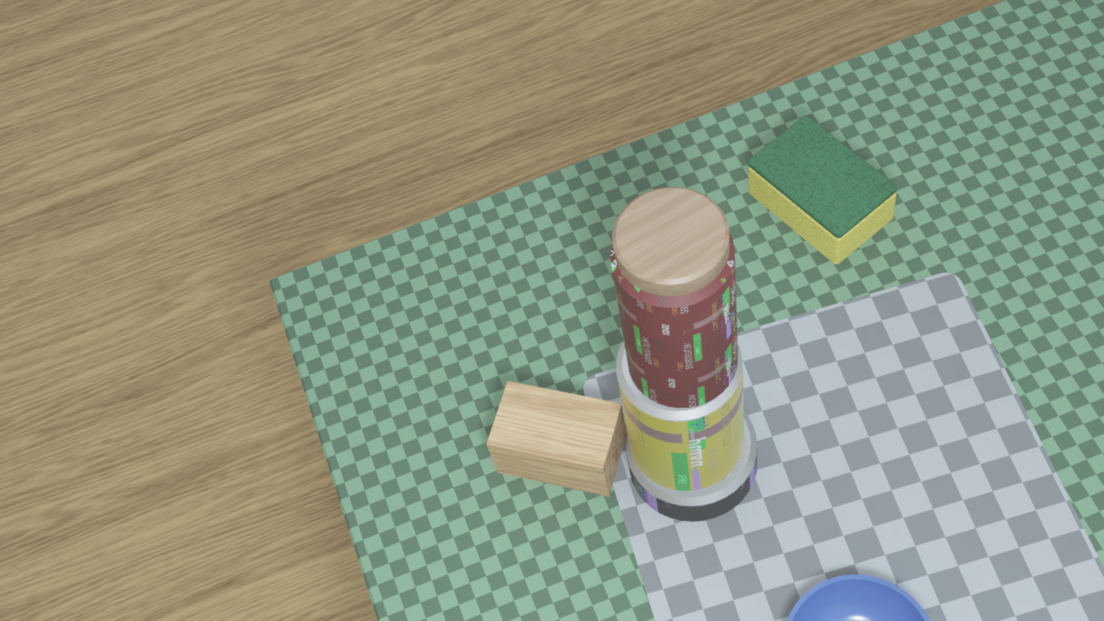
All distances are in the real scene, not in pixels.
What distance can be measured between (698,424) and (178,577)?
990mm

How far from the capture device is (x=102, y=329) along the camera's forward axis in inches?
72.42

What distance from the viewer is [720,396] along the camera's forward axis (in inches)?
32.74

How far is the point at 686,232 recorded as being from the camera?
2.380 ft

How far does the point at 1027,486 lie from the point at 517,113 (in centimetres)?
112.7

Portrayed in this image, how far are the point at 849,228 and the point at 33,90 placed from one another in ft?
4.735

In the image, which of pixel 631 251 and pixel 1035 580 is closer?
pixel 631 251

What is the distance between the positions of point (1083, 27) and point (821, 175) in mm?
266

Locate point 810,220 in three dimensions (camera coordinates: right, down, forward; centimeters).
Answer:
(18.2, -6.3, 102.0)

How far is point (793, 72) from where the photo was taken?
75.26 inches

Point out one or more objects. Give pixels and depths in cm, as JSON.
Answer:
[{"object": "sponge", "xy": [821, 189], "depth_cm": 102.1}, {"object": "block", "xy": [558, 438], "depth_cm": 94.1}]

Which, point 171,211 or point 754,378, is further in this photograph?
point 171,211

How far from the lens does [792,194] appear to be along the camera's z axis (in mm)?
1022

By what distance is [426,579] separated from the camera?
95.3cm

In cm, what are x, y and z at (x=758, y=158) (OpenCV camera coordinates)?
(14.8, -10.9, 104.2)

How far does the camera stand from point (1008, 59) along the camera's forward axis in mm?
1109

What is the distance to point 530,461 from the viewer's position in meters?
0.951

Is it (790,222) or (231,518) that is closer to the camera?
(790,222)
